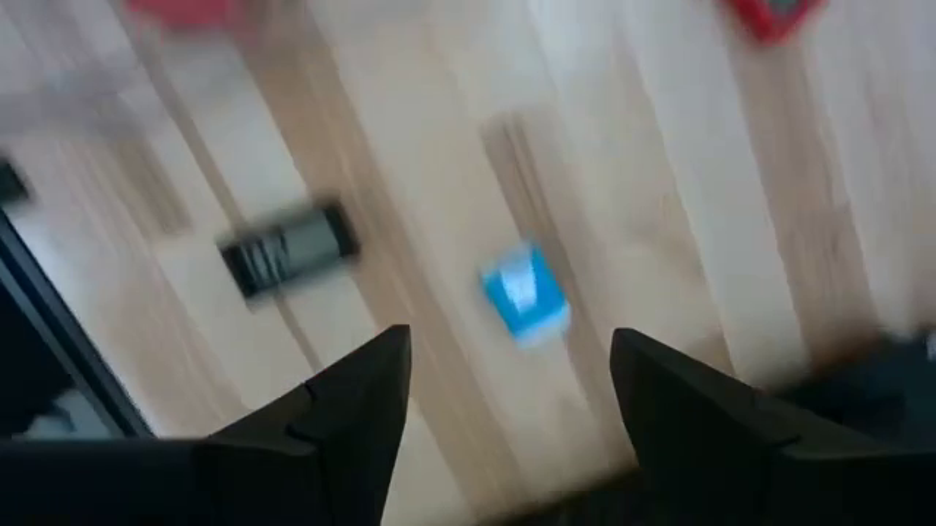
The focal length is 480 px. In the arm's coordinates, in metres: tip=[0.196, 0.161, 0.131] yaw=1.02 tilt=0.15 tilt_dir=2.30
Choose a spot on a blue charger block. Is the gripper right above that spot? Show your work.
Blue charger block: at (518, 282)
Going straight down, the gripper lands at: (475, 241)
Offset right in the picture ≈ 0.019 m
Offset up in the picture ≈ -0.014 m
Picture right, in the arm's axes = (cos(yaw), sin(yaw)) = (cos(1.02), sin(1.02)) = (0.523, 0.852)
Picture up, in the arm's axes = (-sin(yaw), cos(yaw)) = (-0.852, 0.523)
Move = offset right × picture right + offset up × picture up = 0.019 × (0.523, 0.852) + (-0.014) × (-0.852, 0.523) = (0.022, 0.009) m
Target = tip + move = (0.196, 0.161) + (0.022, 0.009) = (0.218, 0.170) m
Length of the move = √(0.022² + 0.009²) = 0.024 m
Lined up (within 0.02 m)? 0.024 ≥ 0.02, so no
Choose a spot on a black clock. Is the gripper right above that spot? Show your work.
Black clock: at (303, 243)
Going straight down, the gripper lands at: (475, 241)
Offset right in the picture ≈ -0.086 m
Offset up in the picture ≈ 0.002 m
Picture right, in the arm's axes = (cos(yaw), sin(yaw)) = (cos(1.02), sin(1.02)) = (0.523, 0.852)
Picture up, in the arm's axes = (-sin(yaw), cos(yaw)) = (-0.852, 0.523)
Move = offset right × picture right + offset up × picture up = -0.086 × (0.523, 0.852) + 0.002 × (-0.852, 0.523) = (-0.047, -0.072) m
Target = tip + move = (0.196, 0.161) + (-0.047, -0.072) = (0.149, 0.089) m
Length of the move = √((-0.047)² + (-0.072)²) = 0.086 m
Lined up (within 0.02 m)? 0.086 ≥ 0.02, so no
